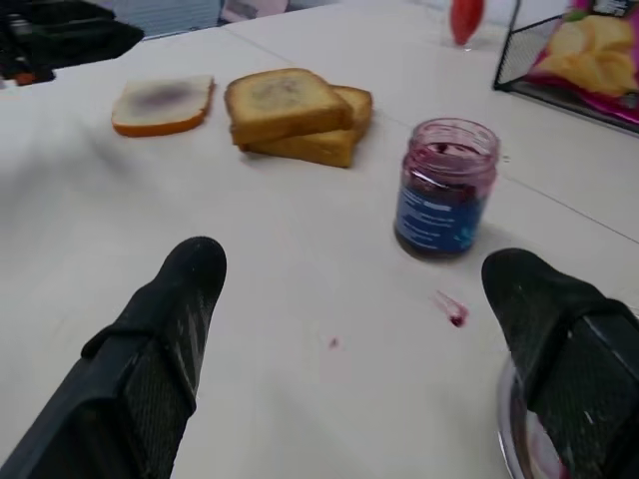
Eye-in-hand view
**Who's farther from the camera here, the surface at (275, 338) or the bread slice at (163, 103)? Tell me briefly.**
the bread slice at (163, 103)

